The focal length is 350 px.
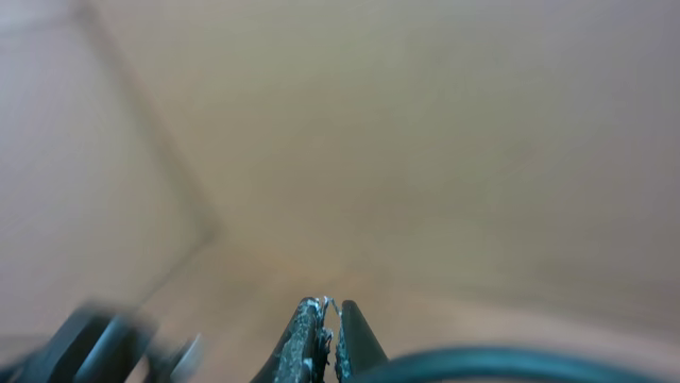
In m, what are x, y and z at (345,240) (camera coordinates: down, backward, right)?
(0.102, -0.694, 0.018)

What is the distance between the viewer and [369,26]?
425mm

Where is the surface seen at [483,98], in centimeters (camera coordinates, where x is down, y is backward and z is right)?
(-10.9, -40.9, 17.5)

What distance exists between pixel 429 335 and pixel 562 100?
1.378ft

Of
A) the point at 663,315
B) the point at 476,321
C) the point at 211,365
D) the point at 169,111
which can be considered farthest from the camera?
the point at 169,111

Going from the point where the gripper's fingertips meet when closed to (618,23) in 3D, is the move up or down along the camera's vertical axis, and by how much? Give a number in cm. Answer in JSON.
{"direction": "up", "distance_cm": 18.7}

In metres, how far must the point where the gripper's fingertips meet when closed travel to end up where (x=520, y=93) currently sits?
0.39

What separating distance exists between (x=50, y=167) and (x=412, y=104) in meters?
0.84

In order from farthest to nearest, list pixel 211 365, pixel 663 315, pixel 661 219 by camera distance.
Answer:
1. pixel 211 365
2. pixel 663 315
3. pixel 661 219

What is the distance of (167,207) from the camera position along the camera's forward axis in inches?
39.28

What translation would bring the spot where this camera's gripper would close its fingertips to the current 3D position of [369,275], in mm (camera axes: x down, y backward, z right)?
(142, -624, 67)

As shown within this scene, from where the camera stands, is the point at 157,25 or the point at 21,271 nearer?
the point at 157,25

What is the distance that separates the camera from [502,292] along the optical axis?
22.40 inches

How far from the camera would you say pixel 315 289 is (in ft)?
2.53

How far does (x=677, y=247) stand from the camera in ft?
1.30

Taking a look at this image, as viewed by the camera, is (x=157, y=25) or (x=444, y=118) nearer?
(x=444, y=118)

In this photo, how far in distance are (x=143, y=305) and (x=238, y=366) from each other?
0.43m

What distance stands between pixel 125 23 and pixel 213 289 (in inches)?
24.77

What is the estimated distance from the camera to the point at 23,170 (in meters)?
0.76

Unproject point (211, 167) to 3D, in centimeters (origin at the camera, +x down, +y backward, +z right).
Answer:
(-5.1, -78.6, -28.5)

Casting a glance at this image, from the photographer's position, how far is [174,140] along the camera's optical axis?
31.82 inches

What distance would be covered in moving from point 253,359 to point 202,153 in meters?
0.45

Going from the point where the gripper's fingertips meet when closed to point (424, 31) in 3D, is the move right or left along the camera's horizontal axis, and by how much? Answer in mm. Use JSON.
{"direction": "right", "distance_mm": 102}

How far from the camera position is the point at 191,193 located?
910mm

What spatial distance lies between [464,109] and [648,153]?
0.631ft

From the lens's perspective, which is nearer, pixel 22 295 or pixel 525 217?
pixel 525 217

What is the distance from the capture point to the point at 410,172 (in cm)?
52.3
